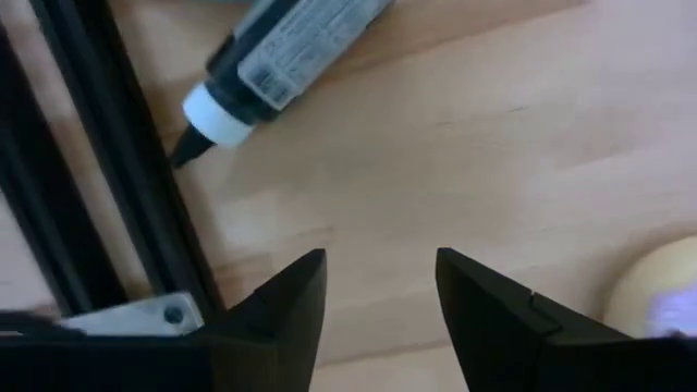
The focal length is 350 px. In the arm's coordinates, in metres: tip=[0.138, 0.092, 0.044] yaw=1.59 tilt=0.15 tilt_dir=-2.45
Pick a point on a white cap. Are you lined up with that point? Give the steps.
White cap: pixel (223, 130)
Where the gripper would land: (385, 210)
Offset right in the picture ≈ -0.062 m
Offset up in the picture ≈ 0.039 m
Picture right, in the arm's axes = (cos(yaw), sin(yaw)) = (cos(1.59), sin(1.59)) = (-0.019, 1.000)
Picture up, in the arm's axes = (-sin(yaw), cos(yaw)) = (-1.000, -0.019)
Move = offset right × picture right + offset up × picture up = -0.062 × (-0.019, 1.000) + 0.039 × (-1.000, -0.019) = (-0.038, -0.063) m
Target = tip + move = (0.138, 0.092) + (-0.038, -0.063) = (0.100, 0.029) m
Length of the move = √((-0.038)² + (-0.063)²) = 0.074 m
Lined up (within 0.02 m)? 0.074 ≥ 0.02, so no
